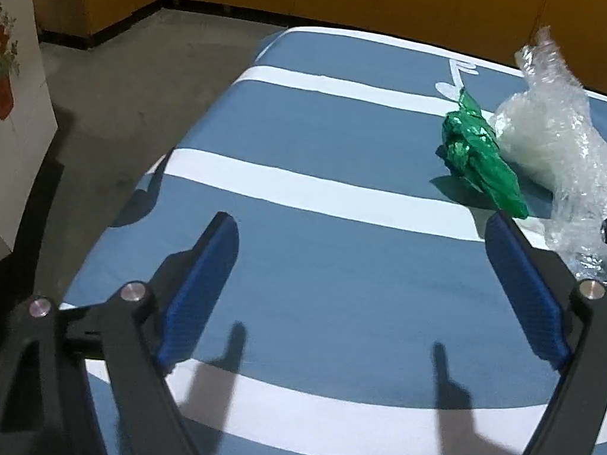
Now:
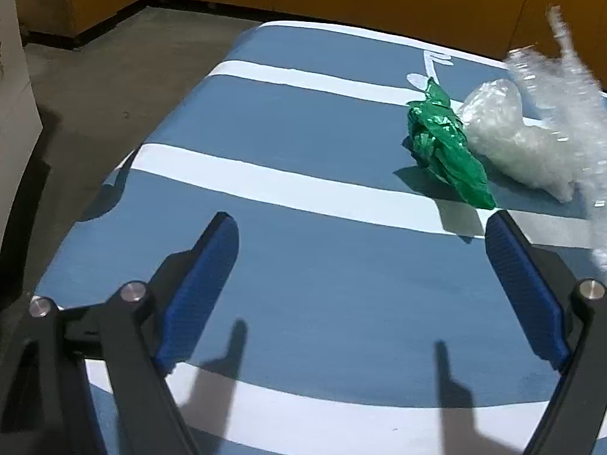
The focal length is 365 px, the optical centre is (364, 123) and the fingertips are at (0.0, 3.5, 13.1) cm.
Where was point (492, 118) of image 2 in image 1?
[524, 128]
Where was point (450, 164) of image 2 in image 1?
[486, 174]
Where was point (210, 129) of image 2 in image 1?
[239, 134]
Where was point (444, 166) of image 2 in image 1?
[480, 175]
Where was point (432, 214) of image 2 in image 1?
[466, 222]
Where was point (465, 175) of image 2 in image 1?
[502, 185]
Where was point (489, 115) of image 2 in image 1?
[522, 125]
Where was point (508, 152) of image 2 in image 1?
[538, 161]
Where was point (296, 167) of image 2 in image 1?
[323, 173]
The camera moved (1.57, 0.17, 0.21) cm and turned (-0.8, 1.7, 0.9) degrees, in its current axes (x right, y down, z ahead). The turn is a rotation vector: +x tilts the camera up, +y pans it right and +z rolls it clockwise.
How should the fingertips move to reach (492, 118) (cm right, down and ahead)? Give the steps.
Match in image 1: (524, 128)
Lens distortion: too large to triangulate
Estimated depth ≈ 23.8 cm
Right of the camera ≈ 8.8 cm
Down from the camera ≈ -0.3 cm
From the fingertips = (right, down, depth) - fingertips = (8.8, -0.3, 23.8) - (0.0, 3.5, 13.1) = (8.8, -3.8, 10.7) cm
Is that point where the fingertips would close? no
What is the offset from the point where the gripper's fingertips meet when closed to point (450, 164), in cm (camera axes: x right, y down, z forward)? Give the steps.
Match in image 1: (486, 174)
Lens distortion: too large to triangulate
Estimated depth ≈ 20.3 cm
Right of the camera = (x - centre x) · depth / focal length = (450 - 364) · 20.3 / 365 = 4.8 cm
Down from the camera = (y - centre y) · depth / focal length = (164 - 123) · 20.3 / 365 = 2.3 cm
From the fingertips = (right, down, depth) - fingertips = (4.8, 2.3, 20.3) - (0.0, 3.5, 13.1) = (4.8, -1.2, 7.2) cm
Is that point where the fingertips would close? no
